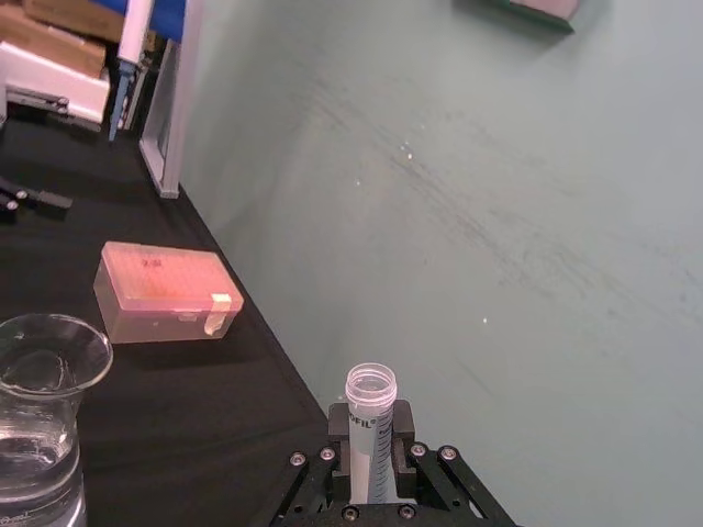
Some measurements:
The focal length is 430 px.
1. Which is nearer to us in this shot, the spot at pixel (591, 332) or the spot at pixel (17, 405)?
The spot at pixel (17, 405)
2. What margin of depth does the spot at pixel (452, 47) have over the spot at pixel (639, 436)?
Approx. 0.214 meters
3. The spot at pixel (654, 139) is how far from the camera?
Approx. 0.550 meters
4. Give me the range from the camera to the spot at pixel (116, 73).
Approx. 1.493 meters
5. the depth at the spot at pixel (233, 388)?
Approx. 0.410 meters
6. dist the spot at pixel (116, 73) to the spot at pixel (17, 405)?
Approx. 1.660 meters
